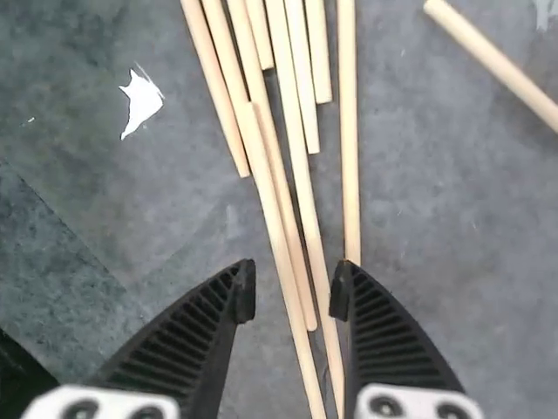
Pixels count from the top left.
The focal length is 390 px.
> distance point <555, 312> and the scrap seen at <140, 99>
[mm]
182 mm
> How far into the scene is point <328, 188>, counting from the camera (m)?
0.148 m
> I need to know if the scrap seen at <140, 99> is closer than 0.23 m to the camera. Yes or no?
Yes
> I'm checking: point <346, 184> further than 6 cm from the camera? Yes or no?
Yes
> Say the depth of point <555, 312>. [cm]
16.0 cm
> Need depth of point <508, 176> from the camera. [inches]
5.8 in
